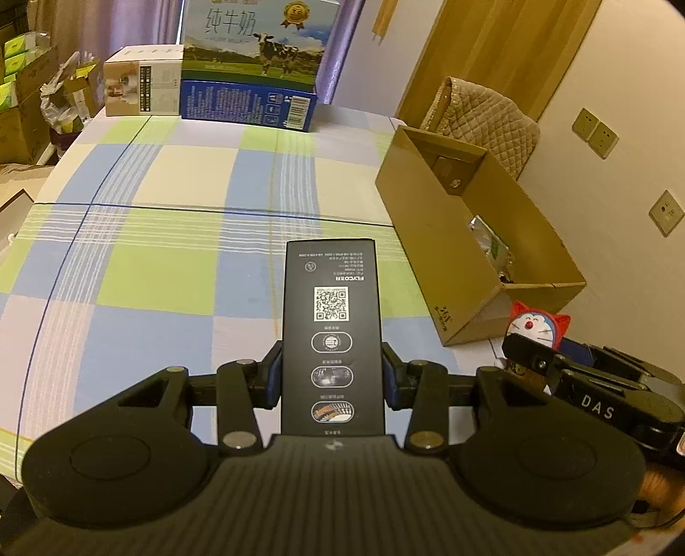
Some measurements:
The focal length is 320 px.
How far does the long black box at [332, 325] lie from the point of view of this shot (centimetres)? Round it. approximately 13 centimetres
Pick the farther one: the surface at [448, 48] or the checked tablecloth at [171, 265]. the surface at [448, 48]
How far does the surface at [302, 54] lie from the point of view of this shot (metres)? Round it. approximately 0.51 metres
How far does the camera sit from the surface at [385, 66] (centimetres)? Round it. approximately 90 centimetres
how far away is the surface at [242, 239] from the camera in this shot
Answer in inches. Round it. approximately 17 inches
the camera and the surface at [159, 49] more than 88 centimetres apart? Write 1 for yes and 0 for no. 0
